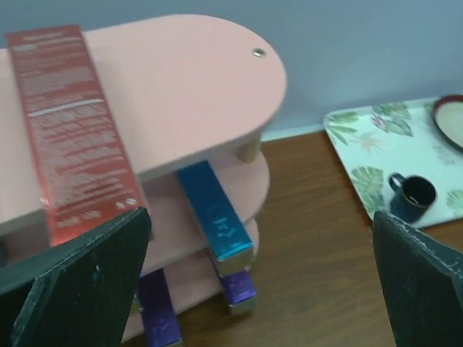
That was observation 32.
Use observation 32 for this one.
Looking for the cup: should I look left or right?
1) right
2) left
1
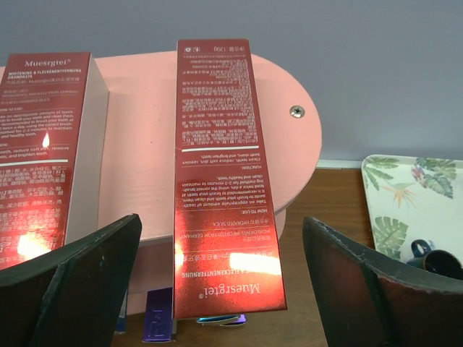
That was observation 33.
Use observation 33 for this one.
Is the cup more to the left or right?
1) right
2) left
1
